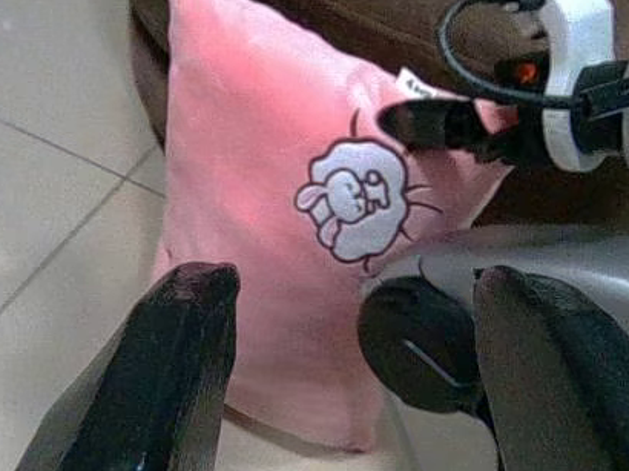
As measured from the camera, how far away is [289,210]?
0.431 meters

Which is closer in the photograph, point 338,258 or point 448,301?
point 448,301

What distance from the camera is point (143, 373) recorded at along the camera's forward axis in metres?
0.067

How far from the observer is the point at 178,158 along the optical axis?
1.572 feet

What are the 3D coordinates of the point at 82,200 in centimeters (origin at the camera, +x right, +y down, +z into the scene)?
(-28.1, -4.3, 75.5)

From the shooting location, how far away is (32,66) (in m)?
0.867

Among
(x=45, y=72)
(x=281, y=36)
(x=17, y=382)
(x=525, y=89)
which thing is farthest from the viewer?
(x=45, y=72)

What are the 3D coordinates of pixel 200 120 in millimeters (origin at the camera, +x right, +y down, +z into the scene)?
(-81, -82, 447)

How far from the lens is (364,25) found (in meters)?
0.450

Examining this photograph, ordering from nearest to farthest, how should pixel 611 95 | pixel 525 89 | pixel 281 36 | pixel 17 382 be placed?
pixel 611 95 → pixel 525 89 → pixel 281 36 → pixel 17 382

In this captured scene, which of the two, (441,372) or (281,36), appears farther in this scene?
(281,36)

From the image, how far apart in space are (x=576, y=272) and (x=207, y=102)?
10.45 inches

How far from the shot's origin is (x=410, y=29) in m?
0.434

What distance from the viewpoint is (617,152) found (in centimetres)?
31.5

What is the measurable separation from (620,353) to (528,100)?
25.2cm

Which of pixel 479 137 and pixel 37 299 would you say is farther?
pixel 37 299

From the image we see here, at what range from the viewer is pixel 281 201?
43.1 cm

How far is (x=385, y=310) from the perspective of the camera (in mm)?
368

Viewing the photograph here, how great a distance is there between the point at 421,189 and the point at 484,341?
0.296 meters

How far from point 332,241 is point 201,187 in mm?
114

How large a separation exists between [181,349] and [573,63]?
0.959 feet

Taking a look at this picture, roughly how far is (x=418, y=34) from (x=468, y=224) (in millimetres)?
136

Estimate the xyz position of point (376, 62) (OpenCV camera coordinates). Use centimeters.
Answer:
(4.6, -12.9, 46.5)
